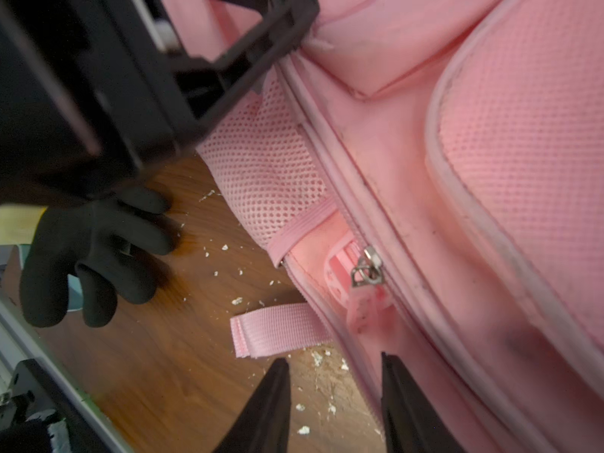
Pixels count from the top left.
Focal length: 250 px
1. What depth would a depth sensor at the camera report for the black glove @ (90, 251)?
About 203 mm.
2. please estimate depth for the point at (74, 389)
About 258 mm.
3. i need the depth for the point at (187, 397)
About 211 mm.
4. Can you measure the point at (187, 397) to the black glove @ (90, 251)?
About 132 mm.
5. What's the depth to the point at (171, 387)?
About 220 mm.
